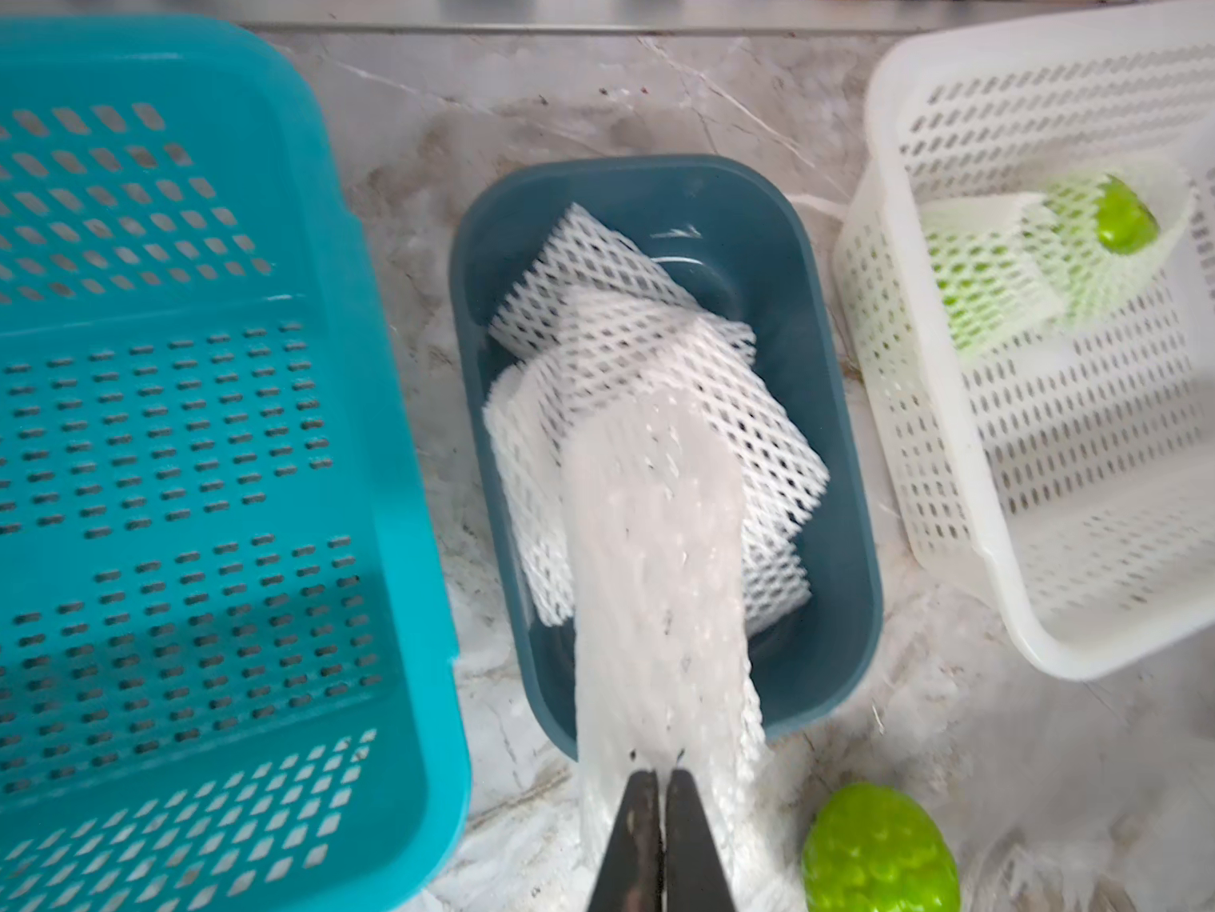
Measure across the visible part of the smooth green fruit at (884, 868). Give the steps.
Real size ≈ 7.1 cm
Opposite edges: (802, 868), (955, 868)
Apparent size = 955 − 802 = 153 px
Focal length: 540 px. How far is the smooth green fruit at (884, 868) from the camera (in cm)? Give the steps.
Depth = focal length × real size / apparent size = 540 × 7.1 / 153 = 25.1 cm
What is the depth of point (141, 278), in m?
0.228
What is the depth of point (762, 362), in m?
0.279
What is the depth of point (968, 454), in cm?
21.4
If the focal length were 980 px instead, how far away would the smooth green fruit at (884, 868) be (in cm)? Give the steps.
Depth = focal length × real size / apparent size = 980 × 7.1 / 153 = 45.5 cm
